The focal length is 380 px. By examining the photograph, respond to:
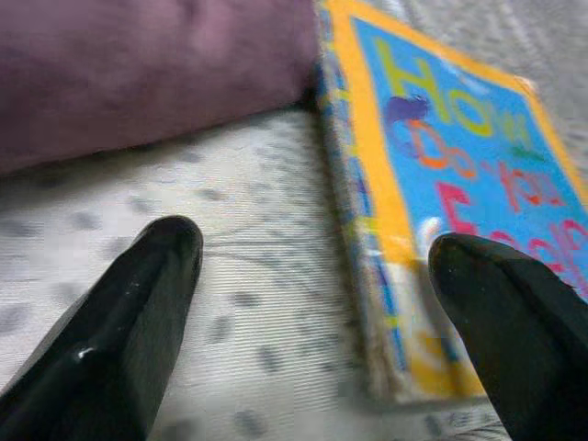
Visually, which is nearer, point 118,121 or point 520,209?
point 118,121

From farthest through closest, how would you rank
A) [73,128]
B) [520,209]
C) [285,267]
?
[520,209] > [285,267] > [73,128]

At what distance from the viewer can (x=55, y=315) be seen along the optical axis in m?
0.087

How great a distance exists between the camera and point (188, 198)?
11.7 centimetres

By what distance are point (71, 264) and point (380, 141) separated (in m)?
0.104

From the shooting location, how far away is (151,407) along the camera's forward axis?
0.242 ft

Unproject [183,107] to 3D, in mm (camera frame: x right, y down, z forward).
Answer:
(-34, -34, 113)

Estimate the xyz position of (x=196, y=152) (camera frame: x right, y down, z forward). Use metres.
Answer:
(-0.034, -0.023, 0.126)

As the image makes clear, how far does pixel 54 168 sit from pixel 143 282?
0.060 metres

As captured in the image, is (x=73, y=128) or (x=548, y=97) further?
(x=548, y=97)

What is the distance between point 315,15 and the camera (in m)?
0.145

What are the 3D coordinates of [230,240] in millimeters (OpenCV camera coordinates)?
(-20, 6, 115)

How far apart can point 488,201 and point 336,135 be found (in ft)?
0.227

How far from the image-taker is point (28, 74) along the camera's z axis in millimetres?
74

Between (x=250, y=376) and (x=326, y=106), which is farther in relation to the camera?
(x=326, y=106)

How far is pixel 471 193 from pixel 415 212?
0.037 meters

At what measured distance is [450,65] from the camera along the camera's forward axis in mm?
196

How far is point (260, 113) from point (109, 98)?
2.46 inches

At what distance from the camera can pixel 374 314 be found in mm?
102

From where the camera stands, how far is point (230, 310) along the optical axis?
4.11 inches

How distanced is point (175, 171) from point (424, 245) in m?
0.083

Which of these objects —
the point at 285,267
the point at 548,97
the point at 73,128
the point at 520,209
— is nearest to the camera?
the point at 73,128

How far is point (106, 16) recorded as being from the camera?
3.23 inches
